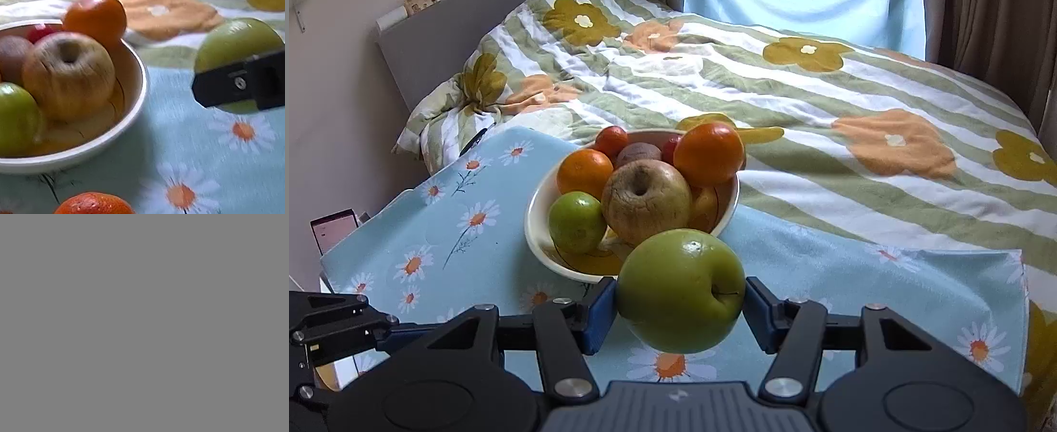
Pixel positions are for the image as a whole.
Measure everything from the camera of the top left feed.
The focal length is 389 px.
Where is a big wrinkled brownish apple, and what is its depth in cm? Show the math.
Location: (68, 74)
Endpoints: (42, 38), (97, 112)
Span in pixels = sqrt((97 - 42)^2 + (112 - 38)^2) = 92 px
Real span ≈ 7.3 cm
Depth = focal length * real span / span in pixels = 389 * 7.3 / 92 = 30.9 cm
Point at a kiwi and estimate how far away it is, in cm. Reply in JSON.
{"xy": [9, 52], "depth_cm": 34.3}
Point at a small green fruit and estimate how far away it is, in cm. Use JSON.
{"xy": [6, 119], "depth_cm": 27.4}
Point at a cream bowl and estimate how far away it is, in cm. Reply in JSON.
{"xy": [132, 99], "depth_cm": 32.5}
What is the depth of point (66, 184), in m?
0.29
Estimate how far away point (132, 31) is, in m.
0.76
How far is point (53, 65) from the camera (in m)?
0.29
